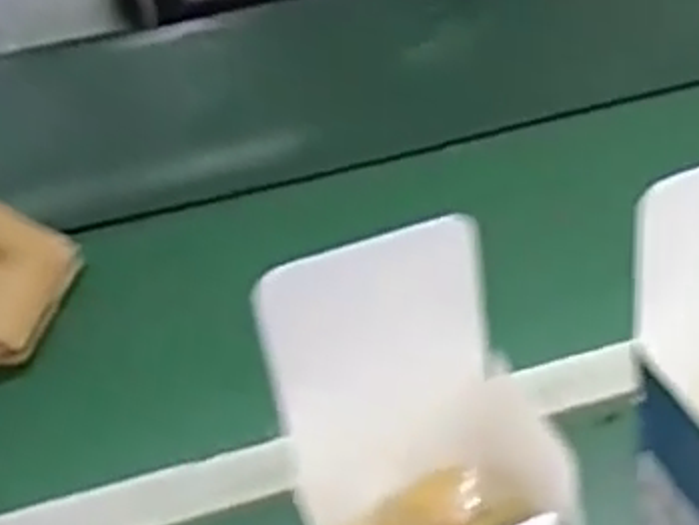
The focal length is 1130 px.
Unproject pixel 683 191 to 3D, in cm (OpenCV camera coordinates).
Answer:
(11.8, -2.5, 39.3)

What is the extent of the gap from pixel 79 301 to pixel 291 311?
36.2 cm

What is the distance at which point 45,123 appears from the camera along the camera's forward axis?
1.105 m

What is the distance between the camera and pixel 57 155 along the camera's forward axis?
3.440 ft

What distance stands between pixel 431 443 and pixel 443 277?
6.6cm

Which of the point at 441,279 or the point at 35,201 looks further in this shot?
the point at 35,201

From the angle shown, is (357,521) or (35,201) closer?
(357,521)

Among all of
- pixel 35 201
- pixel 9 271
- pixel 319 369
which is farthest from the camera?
pixel 35 201

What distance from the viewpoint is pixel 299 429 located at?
0.403m

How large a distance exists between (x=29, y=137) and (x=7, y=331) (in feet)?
1.449

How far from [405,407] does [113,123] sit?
0.747 meters

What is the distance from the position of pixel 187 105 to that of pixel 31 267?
0.458 meters

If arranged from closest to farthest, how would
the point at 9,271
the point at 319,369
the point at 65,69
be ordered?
the point at 319,369 < the point at 9,271 < the point at 65,69

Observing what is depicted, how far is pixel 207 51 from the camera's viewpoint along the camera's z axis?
1.187 m

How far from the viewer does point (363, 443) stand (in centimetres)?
41.3

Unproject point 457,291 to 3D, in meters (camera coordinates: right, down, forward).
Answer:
(0.039, 0.011, 0.410)

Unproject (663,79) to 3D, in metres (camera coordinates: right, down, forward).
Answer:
(0.279, -0.163, 1.000)

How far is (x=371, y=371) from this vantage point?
407 mm

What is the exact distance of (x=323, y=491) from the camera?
413 mm

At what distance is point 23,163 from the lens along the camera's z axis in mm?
1027

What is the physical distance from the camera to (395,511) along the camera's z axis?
0.410m

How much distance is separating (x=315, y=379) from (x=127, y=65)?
849 millimetres

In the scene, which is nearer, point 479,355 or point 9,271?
point 479,355
